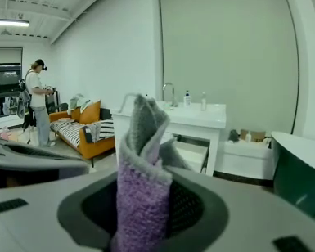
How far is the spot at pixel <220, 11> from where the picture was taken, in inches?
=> Approx. 36.0 inches.
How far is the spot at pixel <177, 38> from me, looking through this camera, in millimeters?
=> Approx. 1230 millimeters.
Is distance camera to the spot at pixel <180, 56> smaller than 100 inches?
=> Yes.
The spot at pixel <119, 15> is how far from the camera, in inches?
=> Approx. 51.3 inches.
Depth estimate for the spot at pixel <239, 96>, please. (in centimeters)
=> Approx. 114.4 centimeters.
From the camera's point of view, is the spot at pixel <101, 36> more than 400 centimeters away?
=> No.
